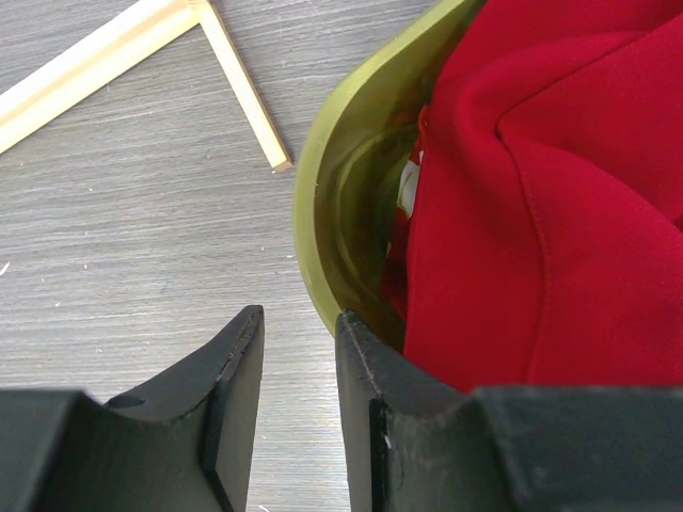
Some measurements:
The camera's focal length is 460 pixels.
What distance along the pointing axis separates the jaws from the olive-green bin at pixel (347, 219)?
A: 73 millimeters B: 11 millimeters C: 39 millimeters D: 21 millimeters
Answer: A
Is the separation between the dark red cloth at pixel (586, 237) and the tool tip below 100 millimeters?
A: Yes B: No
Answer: A
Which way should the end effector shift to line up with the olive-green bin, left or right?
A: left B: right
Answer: B
